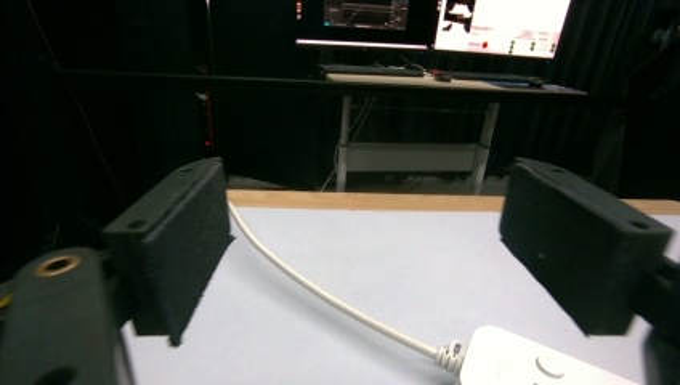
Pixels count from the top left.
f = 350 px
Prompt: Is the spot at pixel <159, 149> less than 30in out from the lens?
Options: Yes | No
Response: No

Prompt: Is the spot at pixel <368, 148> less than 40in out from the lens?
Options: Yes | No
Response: No

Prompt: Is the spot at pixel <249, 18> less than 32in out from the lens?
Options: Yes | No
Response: No

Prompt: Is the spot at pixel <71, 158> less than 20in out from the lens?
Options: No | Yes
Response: No

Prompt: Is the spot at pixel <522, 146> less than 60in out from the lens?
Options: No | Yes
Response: No

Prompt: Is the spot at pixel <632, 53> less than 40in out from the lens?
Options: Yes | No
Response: No

